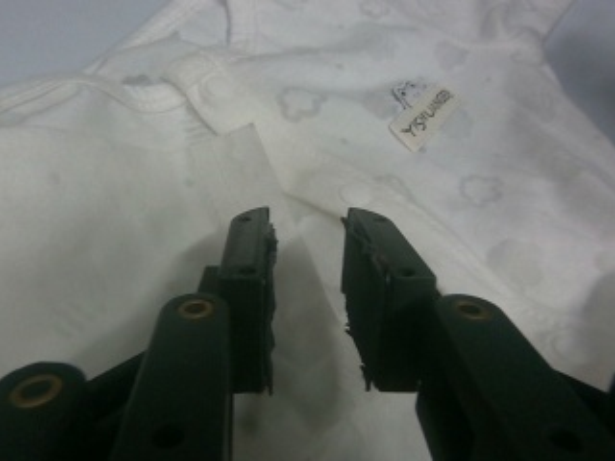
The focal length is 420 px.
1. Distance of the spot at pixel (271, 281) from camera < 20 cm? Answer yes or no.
Yes
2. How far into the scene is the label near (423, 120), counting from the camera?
16.2 cm
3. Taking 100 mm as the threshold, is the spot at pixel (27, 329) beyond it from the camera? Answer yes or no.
No
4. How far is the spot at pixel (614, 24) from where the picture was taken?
25.0 cm
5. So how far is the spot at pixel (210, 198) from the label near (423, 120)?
9.5 cm
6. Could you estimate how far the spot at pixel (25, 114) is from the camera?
10.6 cm
